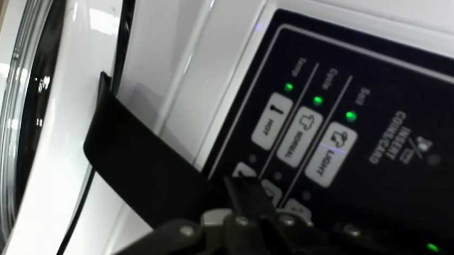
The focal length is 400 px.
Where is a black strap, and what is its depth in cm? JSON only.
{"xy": [156, 181], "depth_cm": 20.4}
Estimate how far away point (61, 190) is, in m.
0.311
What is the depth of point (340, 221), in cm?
14.4
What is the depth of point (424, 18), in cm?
12.9
